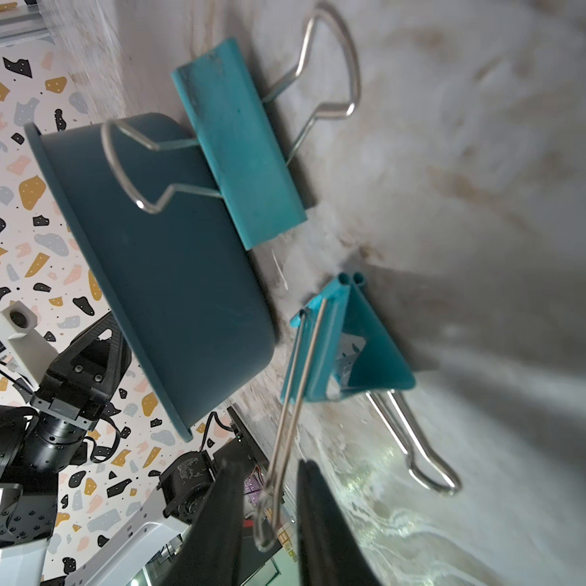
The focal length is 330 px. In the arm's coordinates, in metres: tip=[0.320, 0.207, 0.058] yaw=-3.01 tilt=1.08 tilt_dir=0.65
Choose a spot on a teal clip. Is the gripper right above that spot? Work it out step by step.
Teal clip: pixel (358, 345)
Where the gripper would land: (385, 396)
Gap right in the picture ~ -0.010 m
Gap up in the picture ~ 0.025 m
Picture right, in the arm's axes = (cos(yaw), sin(yaw)) = (cos(-3.01), sin(-3.01)) = (-0.991, -0.131)
Picture up, in the arm's axes = (-sin(yaw), cos(yaw)) = (0.131, -0.991)
Move = gap right * picture right + gap up * picture up = -0.010 * (-0.991, -0.131) + 0.025 * (0.131, -0.991) = (0.013, -0.023) m
Target = tip + move = (0.320, 0.207) + (0.013, -0.023) = (0.333, 0.184) m
Distance to move = sqrt(0.013**2 + (-0.023)**2) = 0.026 m
Lined up (within 0.02 m)? 0.026 >= 0.02, so no
